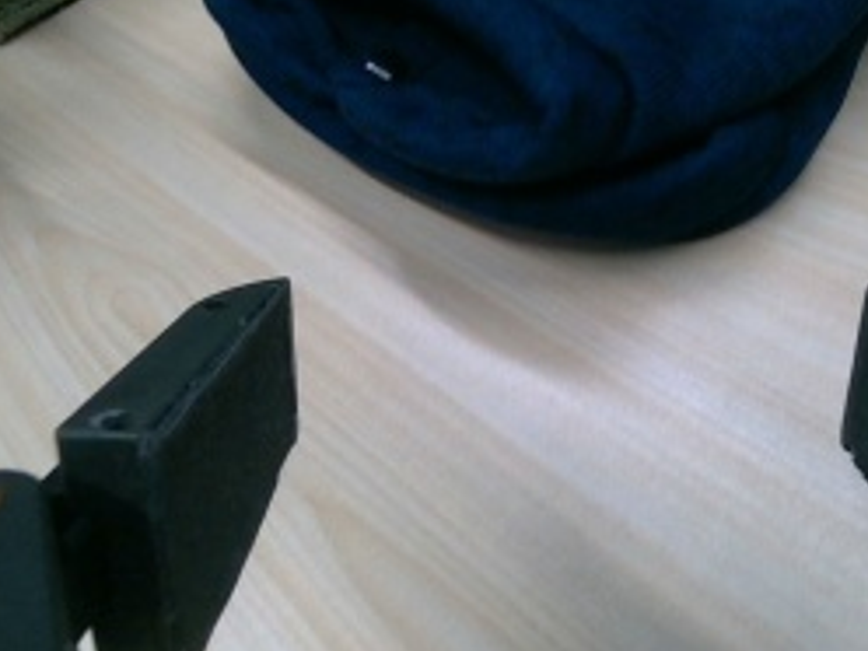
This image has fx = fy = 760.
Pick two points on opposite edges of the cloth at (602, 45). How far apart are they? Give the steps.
Physical span ≈ 18.7 cm
Edge pixels: (229, 45), (866, 45)
Span in the image = 866 - 229 = 637 px
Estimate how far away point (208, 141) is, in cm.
27.0
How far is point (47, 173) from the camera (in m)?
0.278
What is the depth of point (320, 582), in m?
0.164
